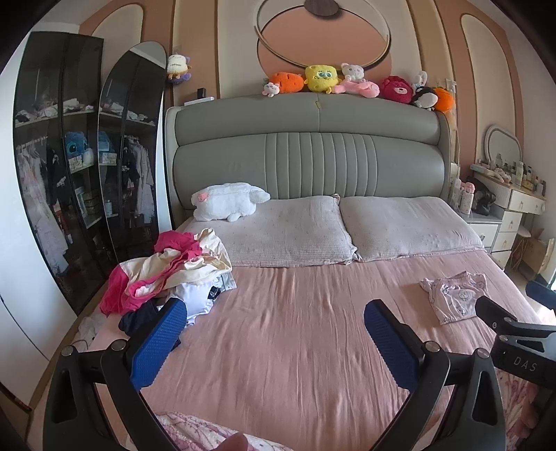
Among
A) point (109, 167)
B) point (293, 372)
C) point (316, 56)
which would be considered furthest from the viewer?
point (109, 167)

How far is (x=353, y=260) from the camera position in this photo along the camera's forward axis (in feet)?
2.204

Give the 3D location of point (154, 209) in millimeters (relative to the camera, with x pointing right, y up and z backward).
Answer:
(-1067, 228, -1639)

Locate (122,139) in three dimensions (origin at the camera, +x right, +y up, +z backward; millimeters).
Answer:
(-1189, 742, -1209)

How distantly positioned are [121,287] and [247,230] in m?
0.486

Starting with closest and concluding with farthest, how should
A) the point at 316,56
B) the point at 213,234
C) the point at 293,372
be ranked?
the point at 293,372, the point at 213,234, the point at 316,56

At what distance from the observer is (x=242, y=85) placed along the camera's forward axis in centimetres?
97.8

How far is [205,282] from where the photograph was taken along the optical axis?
0.485 m

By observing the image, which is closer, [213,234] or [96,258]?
[213,234]

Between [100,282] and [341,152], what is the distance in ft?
5.570

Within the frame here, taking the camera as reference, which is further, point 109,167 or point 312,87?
point 109,167

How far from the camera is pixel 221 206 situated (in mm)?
845

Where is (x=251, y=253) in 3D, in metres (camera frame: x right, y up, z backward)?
(-0.085, -0.060, -0.708)

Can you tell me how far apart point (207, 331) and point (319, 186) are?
79.6cm

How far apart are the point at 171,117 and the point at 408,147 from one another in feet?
4.185

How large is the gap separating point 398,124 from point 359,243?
0.745 m

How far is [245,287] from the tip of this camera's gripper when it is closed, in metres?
0.487

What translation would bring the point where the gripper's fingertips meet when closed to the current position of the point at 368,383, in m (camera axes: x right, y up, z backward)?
(0.173, -0.244, -0.173)

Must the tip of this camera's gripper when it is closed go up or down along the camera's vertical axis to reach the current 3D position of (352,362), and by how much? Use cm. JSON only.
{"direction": "down", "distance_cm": 21.8}

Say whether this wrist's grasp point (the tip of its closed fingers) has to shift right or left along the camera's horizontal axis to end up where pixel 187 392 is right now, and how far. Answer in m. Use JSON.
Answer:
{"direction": "left", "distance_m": 0.176}

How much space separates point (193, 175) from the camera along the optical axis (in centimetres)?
97.4

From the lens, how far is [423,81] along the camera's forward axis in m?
0.793

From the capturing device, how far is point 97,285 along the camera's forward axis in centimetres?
105.1

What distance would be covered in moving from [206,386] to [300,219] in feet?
2.125

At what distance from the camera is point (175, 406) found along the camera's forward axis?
0.278 meters

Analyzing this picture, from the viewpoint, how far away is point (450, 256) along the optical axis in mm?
615

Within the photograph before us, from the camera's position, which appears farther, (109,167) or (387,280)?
(109,167)
